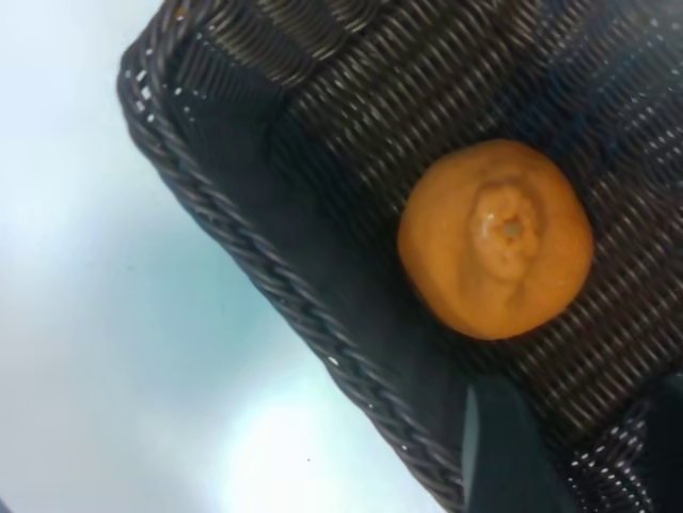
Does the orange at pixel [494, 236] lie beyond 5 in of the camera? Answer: yes
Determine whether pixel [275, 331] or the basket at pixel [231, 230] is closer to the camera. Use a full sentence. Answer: Comparing how far pixel [275, 331] and the basket at pixel [231, 230] are from the camera, the nearer is the basket at pixel [231, 230].
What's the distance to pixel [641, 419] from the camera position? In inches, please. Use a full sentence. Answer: The image puts pixel [641, 419] at a depth of 11.5 in.
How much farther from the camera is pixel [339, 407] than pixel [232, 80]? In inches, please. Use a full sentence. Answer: How much farther pixel [339, 407] is than pixel [232, 80] from the camera: 1.9 in.
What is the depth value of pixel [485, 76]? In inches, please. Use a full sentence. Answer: Pixel [485, 76] has a depth from the camera of 11.9 in.
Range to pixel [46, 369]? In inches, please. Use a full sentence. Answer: Looking through the camera, pixel [46, 369] is about 13.0 in away.
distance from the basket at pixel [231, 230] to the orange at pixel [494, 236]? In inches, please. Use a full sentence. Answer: From the basket at pixel [231, 230] to the orange at pixel [494, 236] it is 4.6 in.
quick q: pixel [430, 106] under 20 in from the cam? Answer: yes
